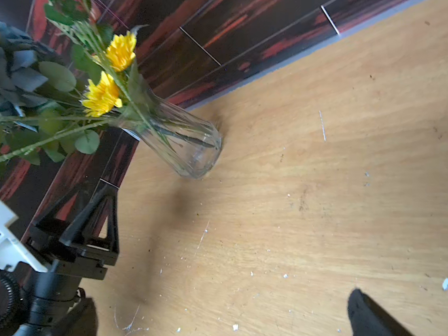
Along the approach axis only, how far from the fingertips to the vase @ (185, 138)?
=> Along where the gripper points, the separation between its tips and the vase @ (185, 138) is 35.7 cm.
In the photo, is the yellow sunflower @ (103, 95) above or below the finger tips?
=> The yellow sunflower @ (103, 95) appears above the finger tips in the photo.
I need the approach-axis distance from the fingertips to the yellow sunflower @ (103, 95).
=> Looking down the gripper's axis, the fingertips are behind the yellow sunflower @ (103, 95) by 31.7 cm.
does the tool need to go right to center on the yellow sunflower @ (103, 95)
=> No
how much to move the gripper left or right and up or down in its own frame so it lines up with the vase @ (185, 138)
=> Aligning the claw with the vase @ (185, 138) in gripper coordinates takes 5.8 cm to the left and 8.6 cm down.
